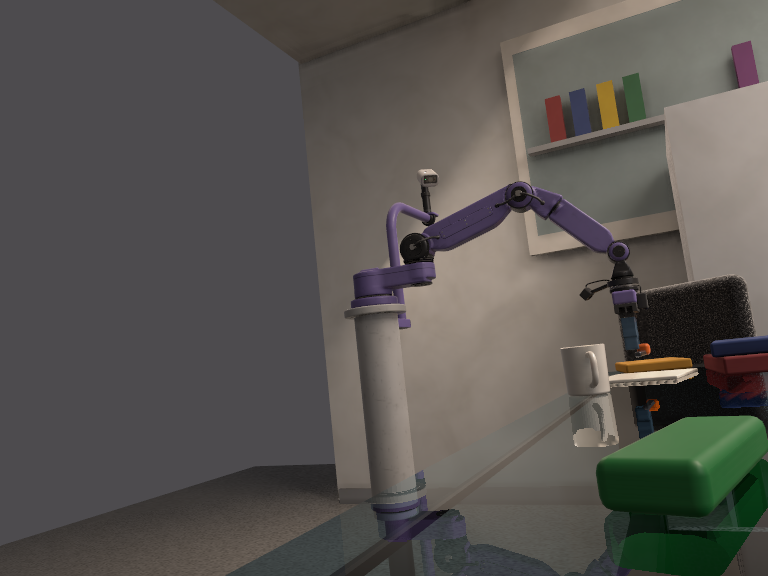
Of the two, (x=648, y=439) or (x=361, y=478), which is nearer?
(x=648, y=439)

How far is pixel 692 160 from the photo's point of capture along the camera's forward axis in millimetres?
2290

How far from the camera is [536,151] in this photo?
3254mm

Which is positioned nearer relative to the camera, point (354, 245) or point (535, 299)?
point (535, 299)

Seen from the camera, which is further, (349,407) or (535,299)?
(349,407)

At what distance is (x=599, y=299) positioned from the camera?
3179mm

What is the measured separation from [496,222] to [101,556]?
287.5cm

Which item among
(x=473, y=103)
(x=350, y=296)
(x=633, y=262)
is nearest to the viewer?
(x=633, y=262)

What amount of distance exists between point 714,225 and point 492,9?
2.04 metres

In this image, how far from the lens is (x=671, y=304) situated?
6.621 ft

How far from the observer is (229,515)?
375.9 cm

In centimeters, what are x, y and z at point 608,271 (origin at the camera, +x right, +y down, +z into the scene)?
(119.9, -8.8, 316.9)

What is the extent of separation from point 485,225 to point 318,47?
116.77 inches

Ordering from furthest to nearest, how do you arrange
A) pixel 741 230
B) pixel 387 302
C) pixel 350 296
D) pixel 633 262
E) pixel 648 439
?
pixel 350 296 → pixel 633 262 → pixel 741 230 → pixel 387 302 → pixel 648 439

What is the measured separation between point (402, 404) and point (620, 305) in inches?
22.71

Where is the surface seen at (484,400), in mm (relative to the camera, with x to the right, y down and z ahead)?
(578, 647, 3415)

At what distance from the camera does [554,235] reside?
3.25m

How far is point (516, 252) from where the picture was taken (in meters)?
3.39

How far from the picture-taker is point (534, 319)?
10.901 ft

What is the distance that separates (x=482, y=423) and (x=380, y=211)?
145.2 centimetres

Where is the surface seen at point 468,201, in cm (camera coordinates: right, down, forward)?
(50.5, -51.7, 354.4)

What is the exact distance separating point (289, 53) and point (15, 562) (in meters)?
3.44

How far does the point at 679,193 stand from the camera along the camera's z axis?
2.30m
